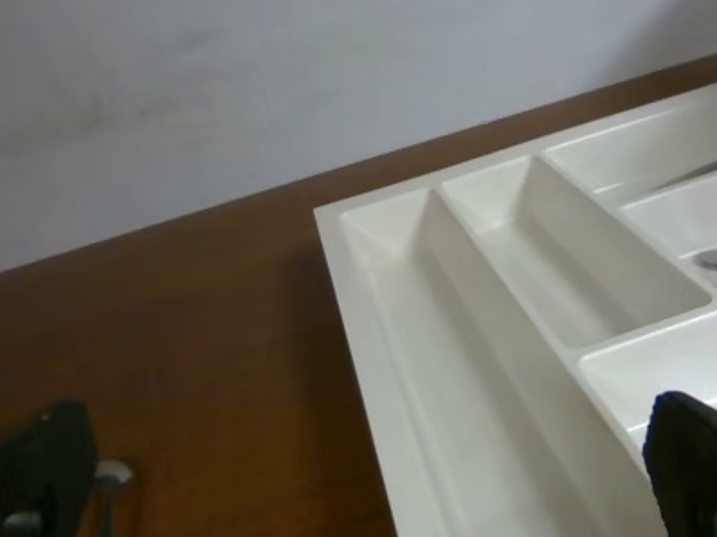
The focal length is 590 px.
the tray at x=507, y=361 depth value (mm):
321
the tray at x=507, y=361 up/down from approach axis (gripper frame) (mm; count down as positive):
139
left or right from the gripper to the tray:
right
